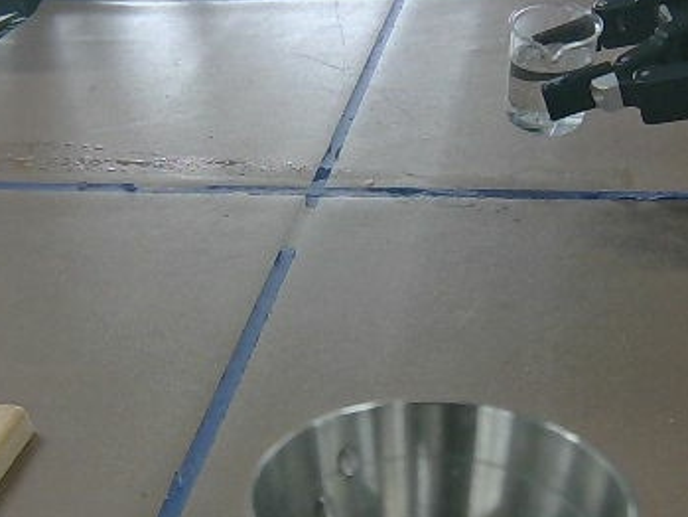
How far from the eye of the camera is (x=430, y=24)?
86.6 centimetres

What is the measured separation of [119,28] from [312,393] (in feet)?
2.007

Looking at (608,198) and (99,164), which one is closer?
(608,198)

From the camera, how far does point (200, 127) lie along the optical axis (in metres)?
0.725

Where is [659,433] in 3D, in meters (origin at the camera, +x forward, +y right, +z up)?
(0.406, 0.141, -0.078)

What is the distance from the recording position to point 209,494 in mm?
403

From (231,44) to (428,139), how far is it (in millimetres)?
286

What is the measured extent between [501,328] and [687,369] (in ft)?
0.308

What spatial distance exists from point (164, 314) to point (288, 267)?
0.079 meters

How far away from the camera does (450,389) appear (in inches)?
17.49

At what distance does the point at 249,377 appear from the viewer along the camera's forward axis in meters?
0.467

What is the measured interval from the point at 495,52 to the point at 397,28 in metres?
0.114

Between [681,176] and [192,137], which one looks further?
[192,137]

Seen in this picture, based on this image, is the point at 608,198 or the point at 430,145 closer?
the point at 608,198

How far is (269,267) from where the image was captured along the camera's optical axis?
551 mm

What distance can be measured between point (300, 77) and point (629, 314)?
1.333 feet

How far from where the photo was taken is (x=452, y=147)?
0.658 m

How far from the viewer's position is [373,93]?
74.7cm

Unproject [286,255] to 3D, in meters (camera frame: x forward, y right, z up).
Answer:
(0.561, -0.035, 0.002)

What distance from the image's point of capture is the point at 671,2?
488mm

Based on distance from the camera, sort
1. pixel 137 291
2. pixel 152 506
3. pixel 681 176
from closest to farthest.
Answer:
pixel 152 506 → pixel 137 291 → pixel 681 176

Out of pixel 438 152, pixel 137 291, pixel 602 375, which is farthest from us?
pixel 438 152

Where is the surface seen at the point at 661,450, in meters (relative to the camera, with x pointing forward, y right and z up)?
(0.397, 0.139, -0.084)
